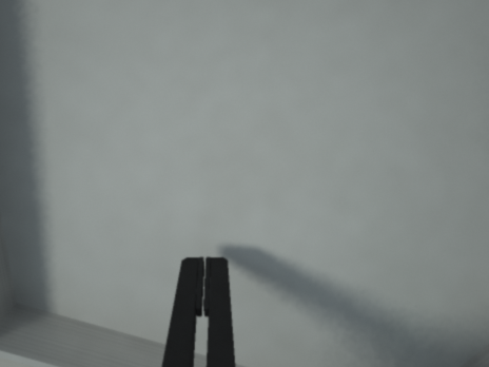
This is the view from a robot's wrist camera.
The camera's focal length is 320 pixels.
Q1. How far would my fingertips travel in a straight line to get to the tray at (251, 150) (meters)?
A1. roughly 0.049 m

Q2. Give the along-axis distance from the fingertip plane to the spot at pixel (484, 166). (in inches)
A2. roughly 0.3 in

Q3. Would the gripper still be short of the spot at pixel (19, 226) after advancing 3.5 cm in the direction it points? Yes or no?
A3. no

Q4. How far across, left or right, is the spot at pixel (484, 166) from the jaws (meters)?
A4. 0.095 m to the right

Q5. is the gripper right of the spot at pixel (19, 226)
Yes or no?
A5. yes

